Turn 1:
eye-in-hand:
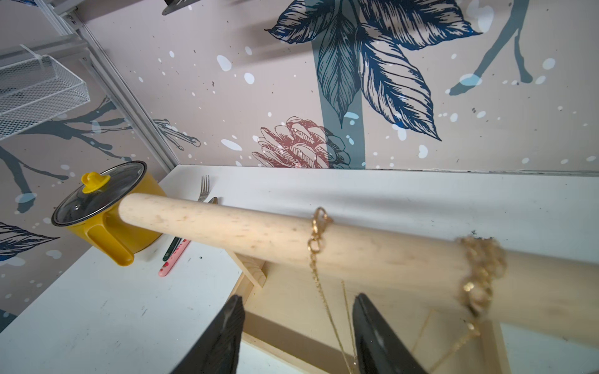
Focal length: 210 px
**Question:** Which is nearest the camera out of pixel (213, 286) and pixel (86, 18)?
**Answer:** pixel (213, 286)

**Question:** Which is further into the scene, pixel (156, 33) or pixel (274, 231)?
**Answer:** pixel (156, 33)

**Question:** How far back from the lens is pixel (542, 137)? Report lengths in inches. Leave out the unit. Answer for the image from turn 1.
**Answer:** 13.7

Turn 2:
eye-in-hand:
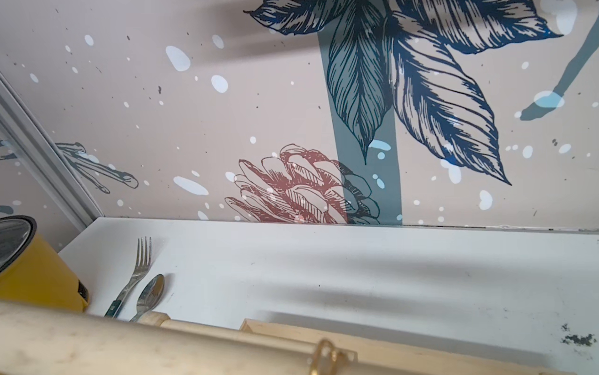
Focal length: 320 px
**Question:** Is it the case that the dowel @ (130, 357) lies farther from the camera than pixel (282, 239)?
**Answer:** No.

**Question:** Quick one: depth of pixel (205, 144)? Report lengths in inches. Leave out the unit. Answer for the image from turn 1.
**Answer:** 25.1

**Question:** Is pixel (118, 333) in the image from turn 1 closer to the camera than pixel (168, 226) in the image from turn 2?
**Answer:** Yes.

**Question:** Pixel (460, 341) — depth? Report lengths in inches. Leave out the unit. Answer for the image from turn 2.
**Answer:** 11.5

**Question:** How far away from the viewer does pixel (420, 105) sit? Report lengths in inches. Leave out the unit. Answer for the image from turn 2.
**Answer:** 15.1

